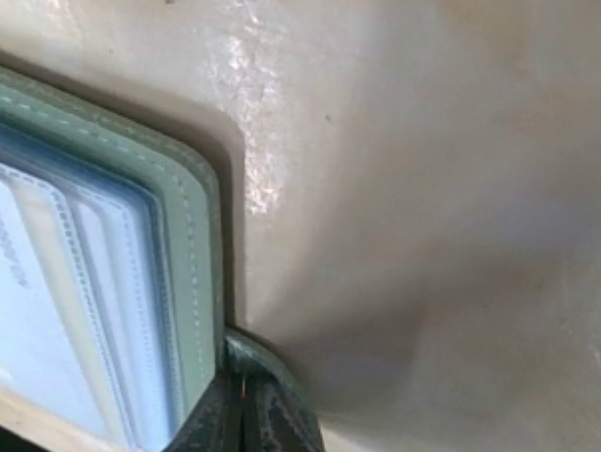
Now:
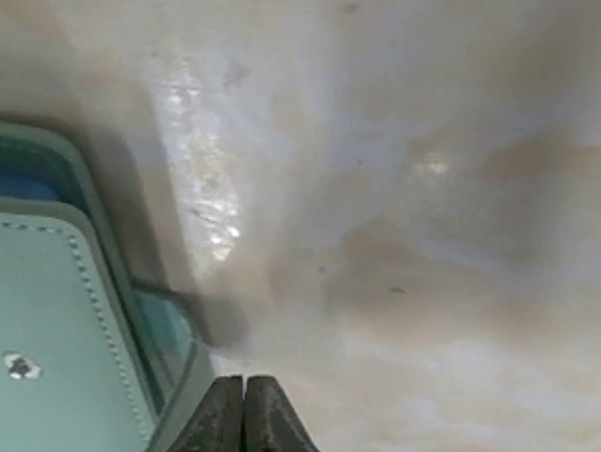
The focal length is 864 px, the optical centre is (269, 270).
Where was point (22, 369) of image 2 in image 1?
hidden
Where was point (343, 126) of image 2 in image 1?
out of view
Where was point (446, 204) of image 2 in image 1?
out of view
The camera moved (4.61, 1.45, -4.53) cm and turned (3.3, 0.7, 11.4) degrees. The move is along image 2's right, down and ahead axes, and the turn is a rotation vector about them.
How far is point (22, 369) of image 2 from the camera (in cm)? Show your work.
Match in image 1: hidden, so can't triangulate
Estimated depth ~ 17.9 cm
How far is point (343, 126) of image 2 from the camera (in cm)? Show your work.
Match in image 1: out of view, so can't triangulate
Estimated depth ~ 11.9 cm
